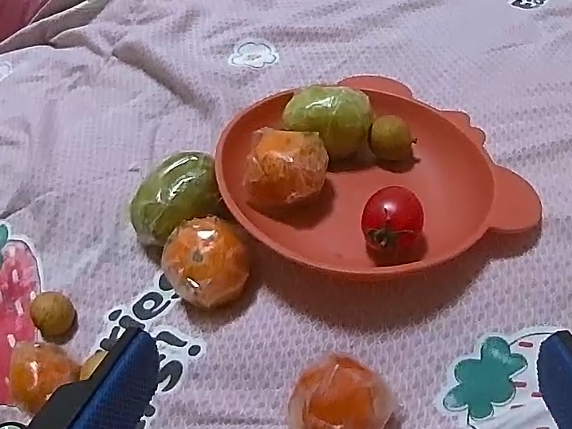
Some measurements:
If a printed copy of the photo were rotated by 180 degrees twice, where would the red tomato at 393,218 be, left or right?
right
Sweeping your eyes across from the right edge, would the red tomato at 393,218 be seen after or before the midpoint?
before
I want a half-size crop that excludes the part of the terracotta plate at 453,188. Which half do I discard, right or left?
right
